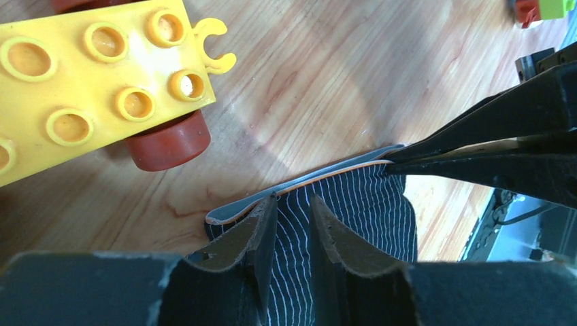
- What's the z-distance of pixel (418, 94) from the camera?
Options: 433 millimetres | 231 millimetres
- 231 millimetres
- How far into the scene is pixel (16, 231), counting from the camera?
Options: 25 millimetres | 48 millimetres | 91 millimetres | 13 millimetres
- 91 millimetres
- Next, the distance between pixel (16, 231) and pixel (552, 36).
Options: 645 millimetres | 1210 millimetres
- 645 millimetres
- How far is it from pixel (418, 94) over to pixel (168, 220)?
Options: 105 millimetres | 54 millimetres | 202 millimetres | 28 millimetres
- 202 millimetres
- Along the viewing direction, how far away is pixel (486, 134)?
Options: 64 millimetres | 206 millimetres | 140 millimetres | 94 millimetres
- 140 millimetres
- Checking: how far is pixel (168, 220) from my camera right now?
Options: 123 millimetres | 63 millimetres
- 123 millimetres
